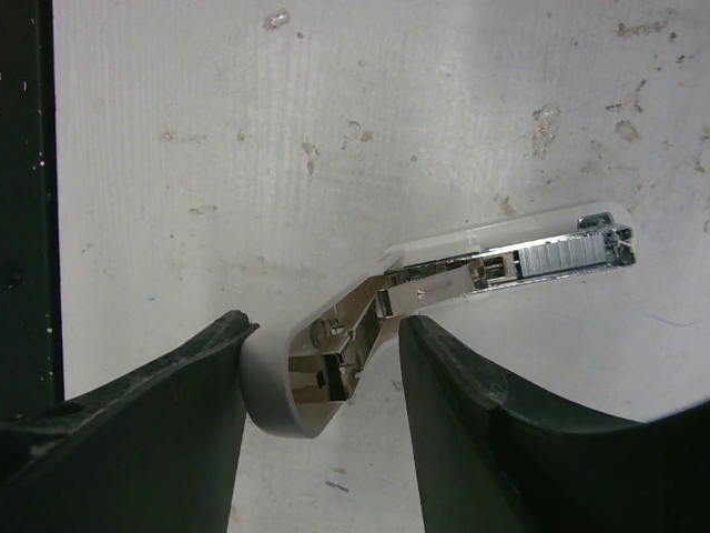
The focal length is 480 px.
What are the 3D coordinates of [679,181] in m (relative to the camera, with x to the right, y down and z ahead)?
(0.133, -0.035, 0.202)

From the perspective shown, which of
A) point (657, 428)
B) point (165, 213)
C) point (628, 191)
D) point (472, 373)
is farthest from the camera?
point (165, 213)

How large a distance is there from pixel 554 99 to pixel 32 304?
0.891 ft

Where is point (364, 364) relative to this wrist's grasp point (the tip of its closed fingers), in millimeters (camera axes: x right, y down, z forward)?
(12, 14, 7)

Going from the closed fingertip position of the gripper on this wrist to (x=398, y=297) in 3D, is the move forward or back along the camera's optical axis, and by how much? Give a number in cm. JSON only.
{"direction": "forward", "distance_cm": 3.4}

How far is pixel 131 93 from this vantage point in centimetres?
22.0

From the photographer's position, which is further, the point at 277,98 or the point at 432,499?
the point at 277,98

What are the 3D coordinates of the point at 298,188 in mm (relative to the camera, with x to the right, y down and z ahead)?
(-26, -36, 220)

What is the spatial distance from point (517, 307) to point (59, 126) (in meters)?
0.23

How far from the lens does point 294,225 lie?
0.22 m

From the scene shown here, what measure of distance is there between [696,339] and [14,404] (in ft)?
1.13

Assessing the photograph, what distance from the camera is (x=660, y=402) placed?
0.22 m

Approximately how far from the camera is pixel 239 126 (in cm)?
21.7

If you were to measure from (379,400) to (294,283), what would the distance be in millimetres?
70

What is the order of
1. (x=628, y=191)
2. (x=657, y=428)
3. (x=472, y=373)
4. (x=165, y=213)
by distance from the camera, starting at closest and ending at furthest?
1. (x=657, y=428)
2. (x=472, y=373)
3. (x=628, y=191)
4. (x=165, y=213)

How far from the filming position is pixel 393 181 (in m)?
0.21

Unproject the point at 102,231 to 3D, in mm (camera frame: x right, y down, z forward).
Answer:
(-126, -17, 234)

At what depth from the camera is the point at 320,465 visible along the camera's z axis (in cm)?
24.5

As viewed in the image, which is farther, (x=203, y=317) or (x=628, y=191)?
(x=203, y=317)

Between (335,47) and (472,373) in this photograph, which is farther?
(335,47)

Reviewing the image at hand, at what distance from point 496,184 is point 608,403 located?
11.2 centimetres

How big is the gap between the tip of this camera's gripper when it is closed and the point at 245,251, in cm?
9.3

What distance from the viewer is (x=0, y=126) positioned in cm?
22.9

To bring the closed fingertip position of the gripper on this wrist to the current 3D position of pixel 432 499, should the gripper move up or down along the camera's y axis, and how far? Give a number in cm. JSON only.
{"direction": "down", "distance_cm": 3.3}

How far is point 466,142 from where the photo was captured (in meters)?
0.21

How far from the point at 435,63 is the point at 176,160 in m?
0.12

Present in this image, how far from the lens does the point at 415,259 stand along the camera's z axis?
220mm
